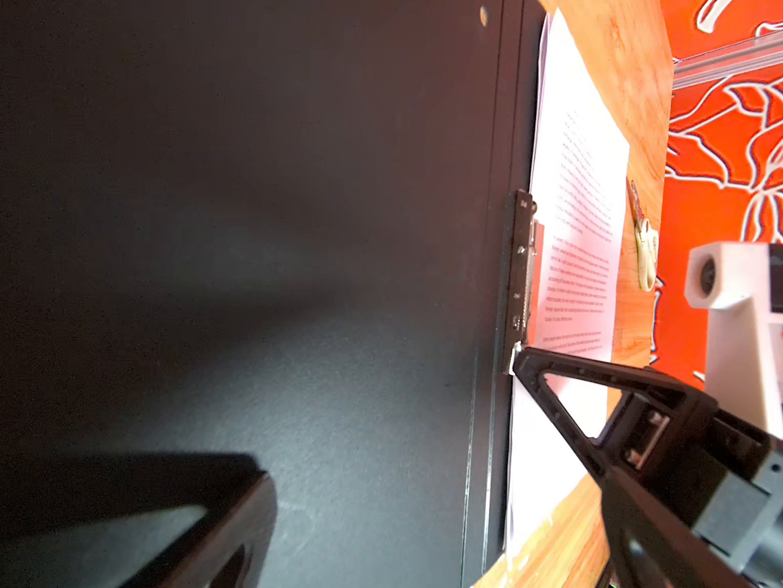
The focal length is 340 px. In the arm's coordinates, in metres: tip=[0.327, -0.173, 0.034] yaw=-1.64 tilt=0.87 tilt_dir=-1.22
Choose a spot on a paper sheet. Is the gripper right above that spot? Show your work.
Paper sheet: pixel (579, 170)
Spot straight below the gripper: (351, 442)
Error right in the picture: about 0.214 m
Error up in the picture: about 0.113 m
Picture right, in the arm's axes = (cos(yaw), sin(yaw)) = (cos(-1.64), sin(-1.64)) = (-0.069, -0.998)
Picture up, in the arm's axes = (-sin(yaw), cos(yaw)) = (0.998, -0.069)
Move = error right * picture right + error up * picture up = 0.214 * (-0.069, -0.998) + 0.113 * (0.998, -0.069) = (0.098, -0.221) m
Goal = tip + move = (0.327, -0.173) + (0.098, -0.221) = (0.425, -0.394) m
Distance to move = sqrt(0.098^2 + (-0.221)^2) = 0.242 m
Lined up (within 0.02 m)? 0.242 >= 0.02, so no
